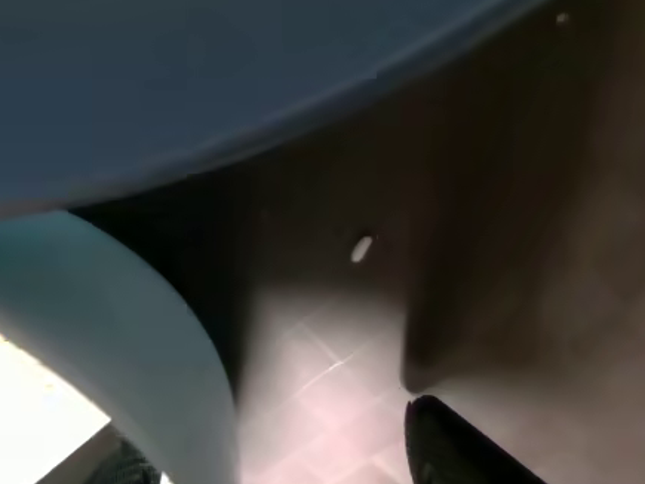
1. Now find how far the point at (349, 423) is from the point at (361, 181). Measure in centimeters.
My estimate is 5.5 cm.
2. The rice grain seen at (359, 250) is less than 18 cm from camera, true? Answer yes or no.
yes
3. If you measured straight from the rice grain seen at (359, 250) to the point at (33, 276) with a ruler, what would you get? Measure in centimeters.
I get 5.6 cm.
